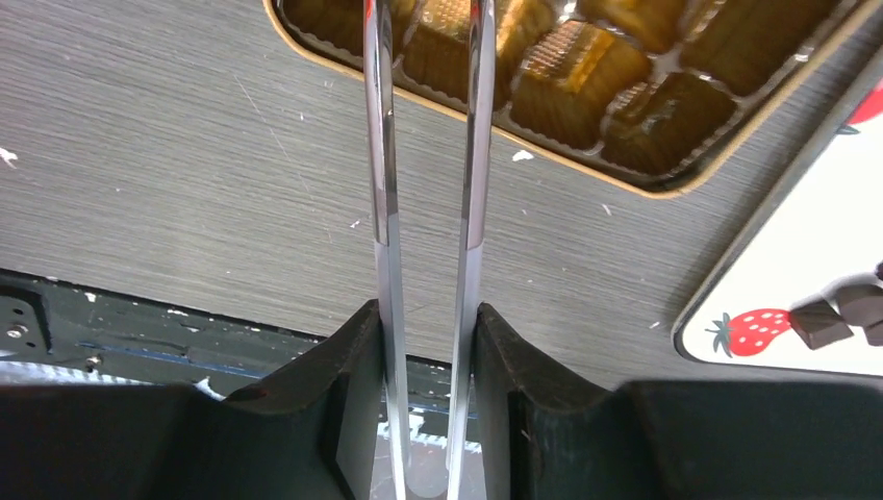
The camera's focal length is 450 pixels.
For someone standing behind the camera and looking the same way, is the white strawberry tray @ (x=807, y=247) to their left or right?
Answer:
right
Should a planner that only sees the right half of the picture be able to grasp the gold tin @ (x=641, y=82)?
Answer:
yes
